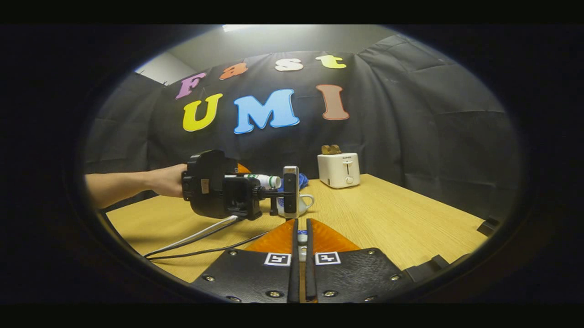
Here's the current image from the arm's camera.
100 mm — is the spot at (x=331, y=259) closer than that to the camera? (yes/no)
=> Yes.
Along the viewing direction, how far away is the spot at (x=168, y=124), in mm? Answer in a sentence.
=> In this image, the depth of the spot at (x=168, y=124) is roughly 721 mm.
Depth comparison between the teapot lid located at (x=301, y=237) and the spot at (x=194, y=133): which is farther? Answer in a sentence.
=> Comparing how far the teapot lid located at (x=301, y=237) and the spot at (x=194, y=133) are from the camera, the farther is the spot at (x=194, y=133).
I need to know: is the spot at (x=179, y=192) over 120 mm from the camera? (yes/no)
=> Yes.
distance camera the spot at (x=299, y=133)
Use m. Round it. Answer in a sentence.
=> Relative to the camera, the spot at (x=299, y=133) sits at a depth of 0.71 m.
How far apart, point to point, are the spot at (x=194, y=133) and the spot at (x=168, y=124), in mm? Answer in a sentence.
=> Between the spot at (x=194, y=133) and the spot at (x=168, y=124), the distance is 292 mm.
